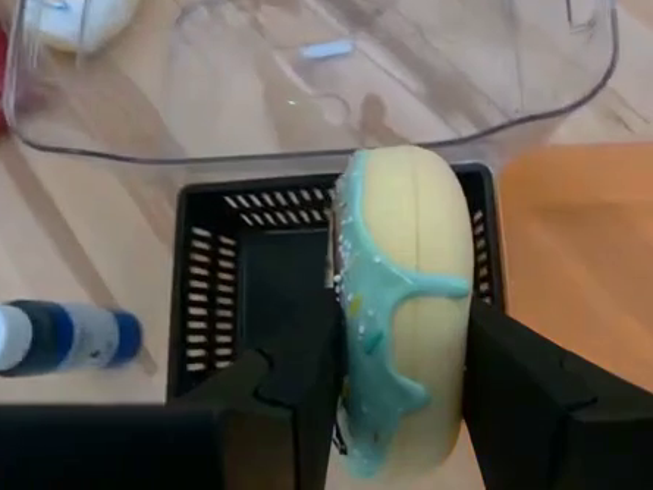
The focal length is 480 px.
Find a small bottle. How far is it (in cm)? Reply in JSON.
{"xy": [16, 338], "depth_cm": 20.1}
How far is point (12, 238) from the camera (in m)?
0.314
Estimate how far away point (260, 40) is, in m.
0.321
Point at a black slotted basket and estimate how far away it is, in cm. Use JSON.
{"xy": [251, 233], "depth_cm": 28.7}
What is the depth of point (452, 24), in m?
0.303
